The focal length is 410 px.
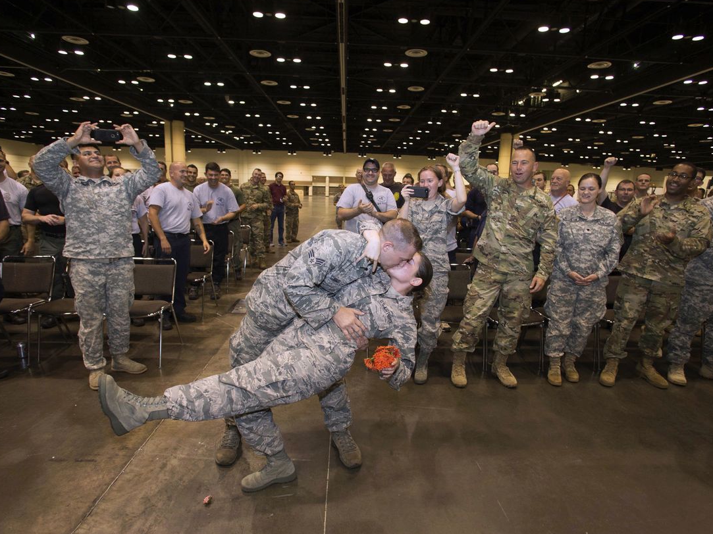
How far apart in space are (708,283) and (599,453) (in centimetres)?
223

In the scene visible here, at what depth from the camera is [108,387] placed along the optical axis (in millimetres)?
1748

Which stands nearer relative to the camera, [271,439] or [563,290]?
[271,439]

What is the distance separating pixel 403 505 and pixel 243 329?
1.27m

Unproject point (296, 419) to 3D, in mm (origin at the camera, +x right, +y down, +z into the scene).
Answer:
(-438, 1125, 2972)

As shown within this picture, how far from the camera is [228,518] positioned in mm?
2028

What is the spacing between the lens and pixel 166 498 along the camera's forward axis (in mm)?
2138

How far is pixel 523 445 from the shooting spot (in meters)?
2.73

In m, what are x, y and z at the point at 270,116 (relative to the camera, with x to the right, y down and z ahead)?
(-3.99, -7.02, 19.10)

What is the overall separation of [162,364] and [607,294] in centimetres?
447

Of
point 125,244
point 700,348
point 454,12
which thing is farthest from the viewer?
point 454,12

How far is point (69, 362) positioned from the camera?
12.2 ft

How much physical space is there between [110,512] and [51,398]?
1526 millimetres

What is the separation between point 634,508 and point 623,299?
82.2 inches

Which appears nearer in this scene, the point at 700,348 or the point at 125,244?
the point at 125,244

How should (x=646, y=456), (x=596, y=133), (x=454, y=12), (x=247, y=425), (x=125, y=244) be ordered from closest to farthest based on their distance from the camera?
(x=247, y=425) → (x=646, y=456) → (x=125, y=244) → (x=454, y=12) → (x=596, y=133)

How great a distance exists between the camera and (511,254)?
339cm

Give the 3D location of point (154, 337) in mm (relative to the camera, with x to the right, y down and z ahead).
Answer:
(-2203, 768, 4450)

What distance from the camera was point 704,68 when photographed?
315 inches

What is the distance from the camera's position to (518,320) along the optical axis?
351 cm

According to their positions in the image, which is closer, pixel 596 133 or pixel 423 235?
pixel 423 235

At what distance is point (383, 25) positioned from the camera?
29.7 feet

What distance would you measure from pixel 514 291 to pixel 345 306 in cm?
204
